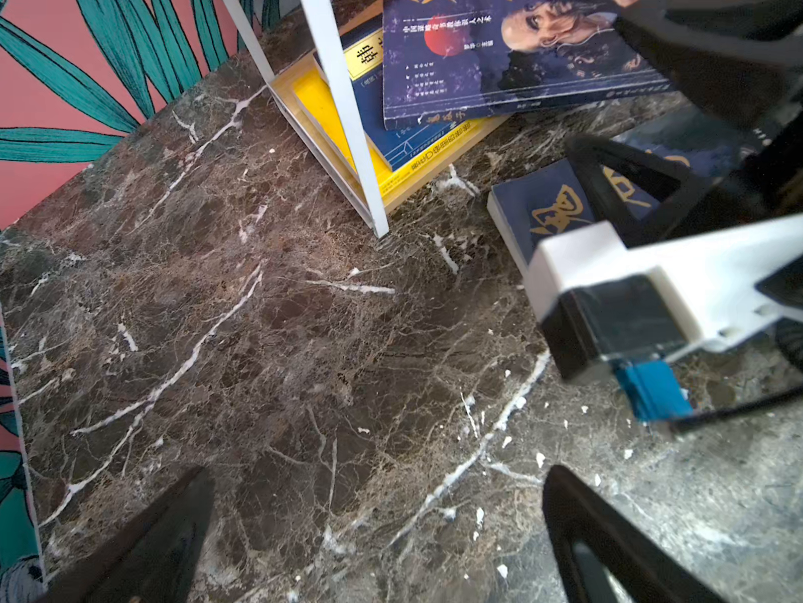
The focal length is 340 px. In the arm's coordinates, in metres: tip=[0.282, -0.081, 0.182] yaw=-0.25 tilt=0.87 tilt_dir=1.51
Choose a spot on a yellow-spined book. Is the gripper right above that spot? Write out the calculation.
Yellow-spined book: pixel (311, 91)
Going straight down, the gripper lands at: (425, 454)
Error right in the picture ≈ -0.082 m
Error up in the picture ≈ 0.288 m
Picture right, in the arm's axes = (cos(yaw), sin(yaw)) = (cos(-0.25), sin(-0.25)) = (0.969, -0.247)
Picture up, in the arm's axes = (-sin(yaw), cos(yaw)) = (0.247, 0.969)
Move = error right × picture right + error up × picture up = -0.082 × (0.969, -0.247) + 0.288 × (0.247, 0.969) = (-0.008, 0.299) m
Goal = tip + move = (0.282, -0.081) + (-0.008, 0.299) = (0.274, 0.218) m
Distance to move = √((-0.008)² + 0.299²) = 0.299 m
Lined up (within 0.02 m)? 0.299 ≥ 0.02, so no
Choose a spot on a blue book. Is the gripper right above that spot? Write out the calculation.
Blue book: pixel (399, 145)
Going straight down, the gripper lands at: (425, 454)
Error right in the picture ≈ -0.002 m
Error up in the picture ≈ 0.210 m
Picture right, in the arm's axes = (cos(yaw), sin(yaw)) = (cos(-0.25), sin(-0.25)) = (0.969, -0.247)
Picture up, in the arm's axes = (-sin(yaw), cos(yaw)) = (0.247, 0.969)
Move = error right × picture right + error up × picture up = -0.002 × (0.969, -0.247) + 0.210 × (0.247, 0.969) = (0.050, 0.204) m
Goal = tip + move = (0.282, -0.081) + (0.050, 0.204) = (0.332, 0.123) m
Distance to move = √(0.050² + 0.204²) = 0.210 m
Lined up (within 0.02 m)? 0.210 ≥ 0.02, so no
